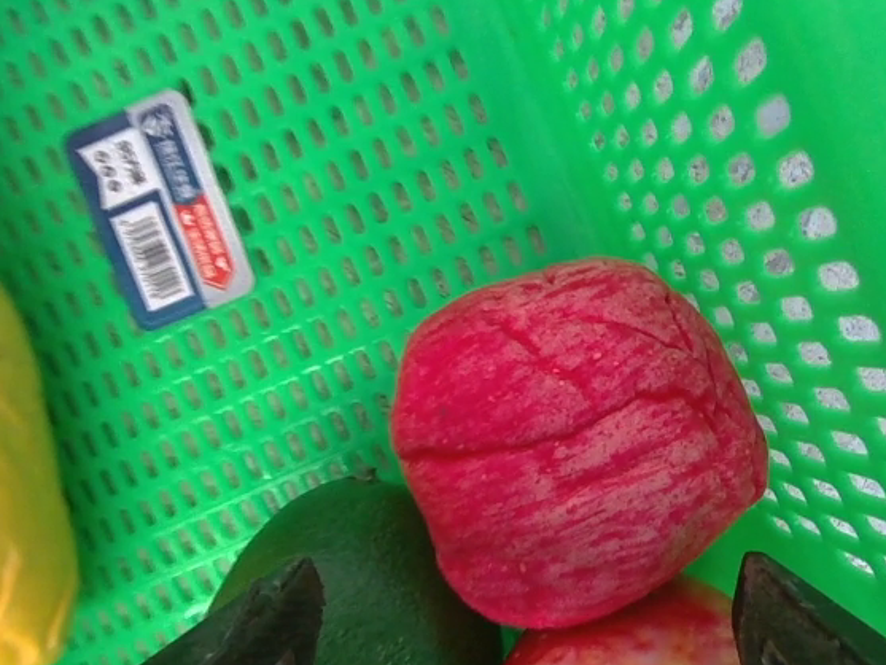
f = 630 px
Q: Was the camera aimed too far right to have the yellow fruit located at <37, 540> centred?
A: yes
Q: Starting from the middle of the photo, should the arm slide left or right to avoid the yellow fruit located at <37, 540>?
A: right
